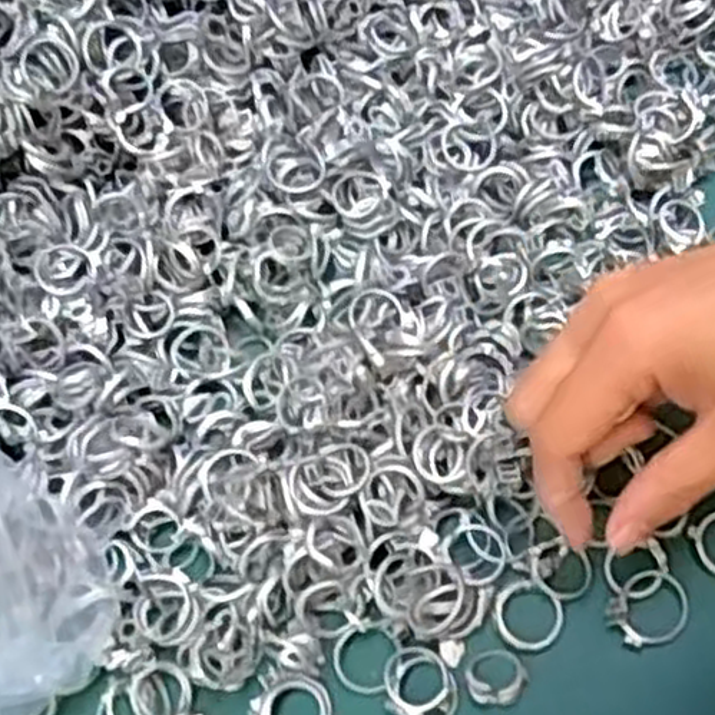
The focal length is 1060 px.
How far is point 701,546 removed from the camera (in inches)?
13.53

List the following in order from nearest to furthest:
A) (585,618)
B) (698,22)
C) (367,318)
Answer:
(585,618)
(367,318)
(698,22)

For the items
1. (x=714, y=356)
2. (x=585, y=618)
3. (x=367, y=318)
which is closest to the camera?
(x=714, y=356)

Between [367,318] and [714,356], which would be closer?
[714,356]

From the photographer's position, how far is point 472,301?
397 mm

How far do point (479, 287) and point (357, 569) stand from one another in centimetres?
11.7

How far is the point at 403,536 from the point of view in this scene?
34.7cm

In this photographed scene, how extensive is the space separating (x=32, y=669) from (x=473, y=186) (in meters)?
0.229

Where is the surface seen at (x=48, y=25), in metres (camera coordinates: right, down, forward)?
(-0.113, -0.122, 0.394)

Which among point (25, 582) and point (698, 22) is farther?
point (698, 22)

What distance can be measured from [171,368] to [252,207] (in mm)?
69

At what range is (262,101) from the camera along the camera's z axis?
424 mm

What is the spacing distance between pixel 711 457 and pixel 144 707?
0.192m

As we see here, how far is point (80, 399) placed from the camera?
0.381m

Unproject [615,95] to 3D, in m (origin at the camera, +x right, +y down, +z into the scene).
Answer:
(0.105, -0.107, 0.421)

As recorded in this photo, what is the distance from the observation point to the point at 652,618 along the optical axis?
33.3cm

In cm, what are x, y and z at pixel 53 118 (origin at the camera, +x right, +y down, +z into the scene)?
(-11.2, -8.9, 40.0)

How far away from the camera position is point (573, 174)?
40.0 centimetres

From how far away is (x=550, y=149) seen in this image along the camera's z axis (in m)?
0.412

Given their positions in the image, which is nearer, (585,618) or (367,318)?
(585,618)

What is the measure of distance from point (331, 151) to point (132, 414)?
0.128 meters

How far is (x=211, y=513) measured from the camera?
14.21 inches

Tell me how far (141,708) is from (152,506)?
0.066 meters
